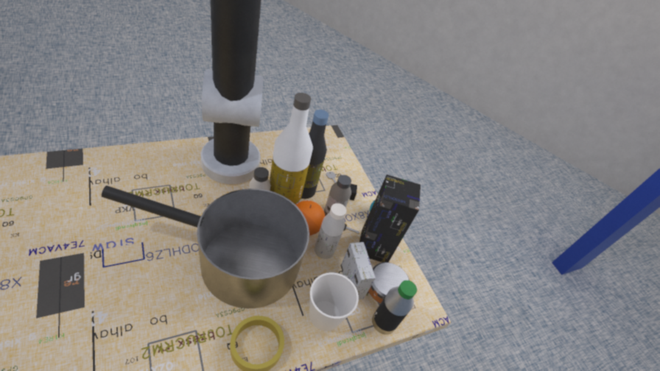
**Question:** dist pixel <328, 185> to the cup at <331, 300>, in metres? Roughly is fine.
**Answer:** 0.31

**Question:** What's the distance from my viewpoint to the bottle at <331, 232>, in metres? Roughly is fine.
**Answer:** 0.78

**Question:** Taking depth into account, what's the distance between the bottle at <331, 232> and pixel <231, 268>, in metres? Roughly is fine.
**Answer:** 0.21

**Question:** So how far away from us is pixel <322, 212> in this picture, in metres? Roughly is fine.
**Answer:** 0.86

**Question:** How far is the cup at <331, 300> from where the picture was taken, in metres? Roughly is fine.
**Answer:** 0.78

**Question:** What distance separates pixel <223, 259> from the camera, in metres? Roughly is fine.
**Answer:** 0.80

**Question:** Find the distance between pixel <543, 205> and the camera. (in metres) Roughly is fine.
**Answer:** 2.46

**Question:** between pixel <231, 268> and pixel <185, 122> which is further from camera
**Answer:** pixel <185, 122>

